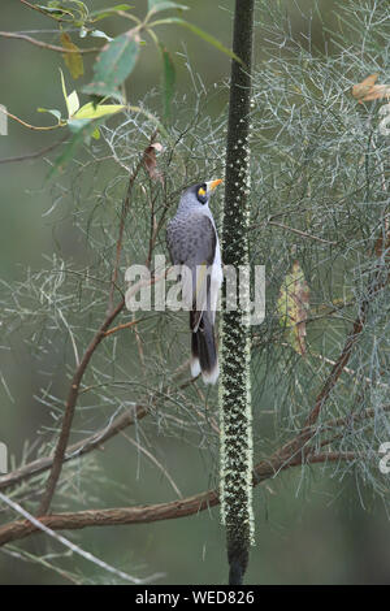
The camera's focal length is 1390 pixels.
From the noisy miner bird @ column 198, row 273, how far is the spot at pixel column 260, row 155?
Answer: 0.18 m
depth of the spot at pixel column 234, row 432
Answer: 1.58 m
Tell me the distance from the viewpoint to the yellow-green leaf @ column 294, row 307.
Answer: 1.67 m
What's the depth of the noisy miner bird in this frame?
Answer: 1.72 m
